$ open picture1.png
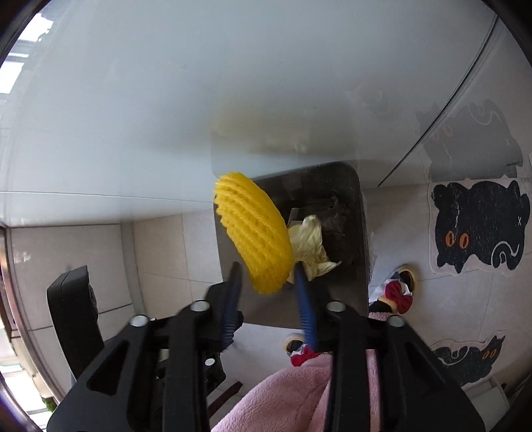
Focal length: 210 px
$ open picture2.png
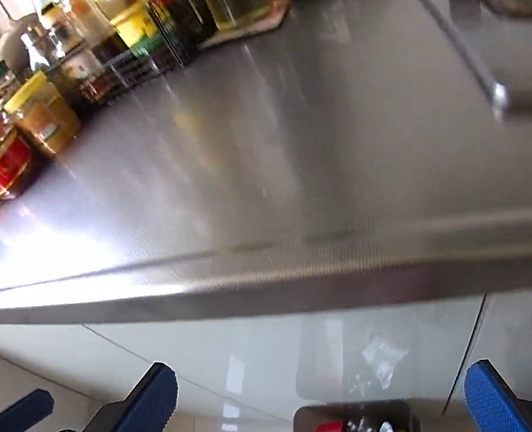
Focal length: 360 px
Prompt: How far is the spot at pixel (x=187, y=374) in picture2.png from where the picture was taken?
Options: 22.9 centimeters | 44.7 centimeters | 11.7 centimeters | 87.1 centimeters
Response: 44.7 centimeters

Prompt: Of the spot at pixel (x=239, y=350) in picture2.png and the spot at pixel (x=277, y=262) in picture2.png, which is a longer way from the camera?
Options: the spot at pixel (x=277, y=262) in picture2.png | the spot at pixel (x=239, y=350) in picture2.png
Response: the spot at pixel (x=239, y=350) in picture2.png

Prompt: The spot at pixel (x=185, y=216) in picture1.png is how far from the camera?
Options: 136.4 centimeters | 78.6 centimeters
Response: 78.6 centimeters

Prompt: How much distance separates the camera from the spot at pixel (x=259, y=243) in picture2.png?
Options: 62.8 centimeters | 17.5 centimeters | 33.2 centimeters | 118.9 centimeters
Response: 17.5 centimeters

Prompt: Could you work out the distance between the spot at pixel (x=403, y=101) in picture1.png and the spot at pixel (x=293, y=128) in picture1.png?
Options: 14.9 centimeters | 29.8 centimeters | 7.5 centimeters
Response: 7.5 centimeters

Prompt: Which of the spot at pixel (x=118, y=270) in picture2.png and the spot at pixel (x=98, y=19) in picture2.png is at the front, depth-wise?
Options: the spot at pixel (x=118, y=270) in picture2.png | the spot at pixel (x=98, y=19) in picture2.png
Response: the spot at pixel (x=118, y=270) in picture2.png

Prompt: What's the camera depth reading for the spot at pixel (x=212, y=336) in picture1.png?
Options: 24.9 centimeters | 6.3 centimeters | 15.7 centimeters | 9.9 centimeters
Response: 6.3 centimeters

